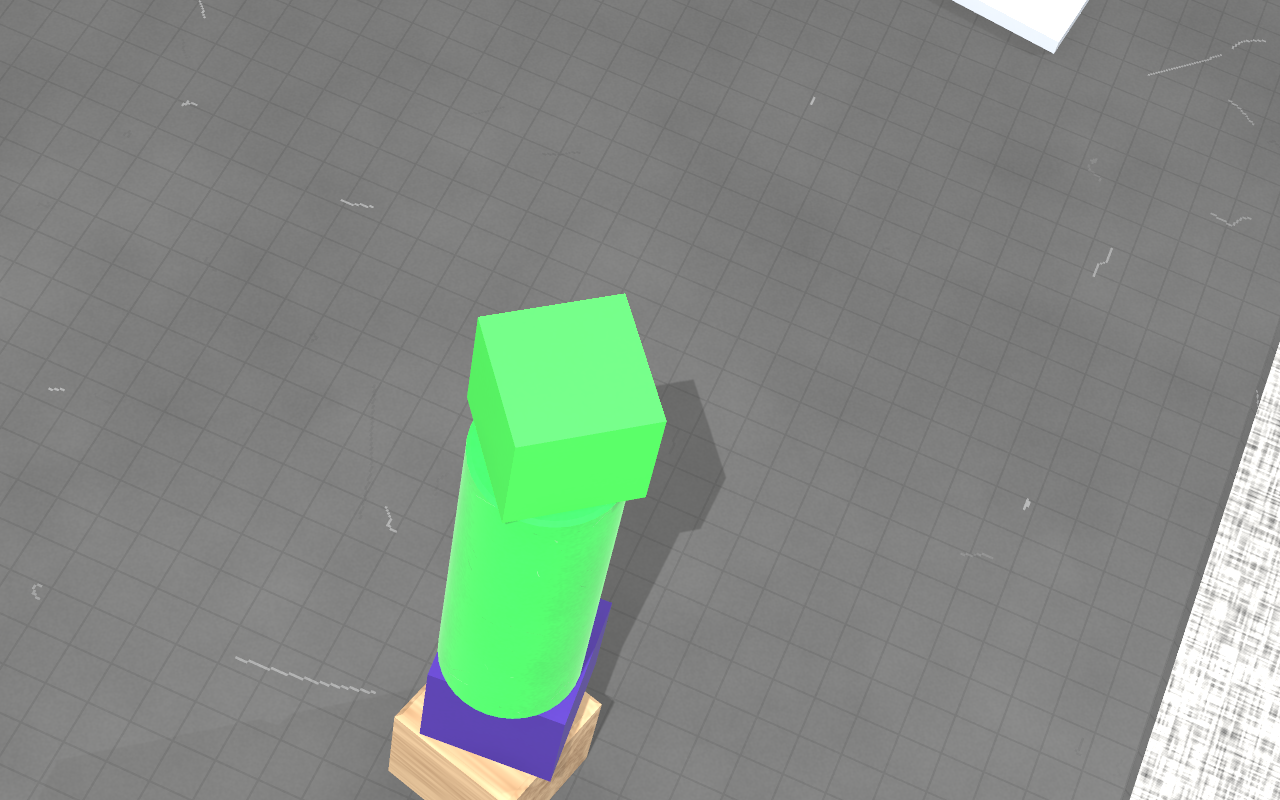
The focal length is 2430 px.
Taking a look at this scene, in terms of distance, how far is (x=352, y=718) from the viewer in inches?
21.08

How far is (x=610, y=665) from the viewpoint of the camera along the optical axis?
55.0 cm

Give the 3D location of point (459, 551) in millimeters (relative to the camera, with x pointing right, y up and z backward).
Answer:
(-32, -27, -435)

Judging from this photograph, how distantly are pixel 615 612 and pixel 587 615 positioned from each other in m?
0.110

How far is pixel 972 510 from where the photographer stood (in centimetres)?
58.5

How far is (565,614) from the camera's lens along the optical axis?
0.439m

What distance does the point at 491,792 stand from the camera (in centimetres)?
49.9

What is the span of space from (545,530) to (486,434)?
0.019m

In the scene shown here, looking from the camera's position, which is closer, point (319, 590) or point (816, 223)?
point (319, 590)

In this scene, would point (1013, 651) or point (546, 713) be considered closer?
point (546, 713)

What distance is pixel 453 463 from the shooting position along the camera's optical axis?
572 millimetres

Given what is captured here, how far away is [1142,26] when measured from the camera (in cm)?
67.4

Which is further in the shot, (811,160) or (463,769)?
(811,160)

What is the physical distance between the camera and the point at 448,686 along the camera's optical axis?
47.9cm

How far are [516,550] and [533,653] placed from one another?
4.0cm

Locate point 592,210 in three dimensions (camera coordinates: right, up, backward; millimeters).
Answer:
(-12, 48, -616)

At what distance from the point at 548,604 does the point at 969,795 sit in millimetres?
154
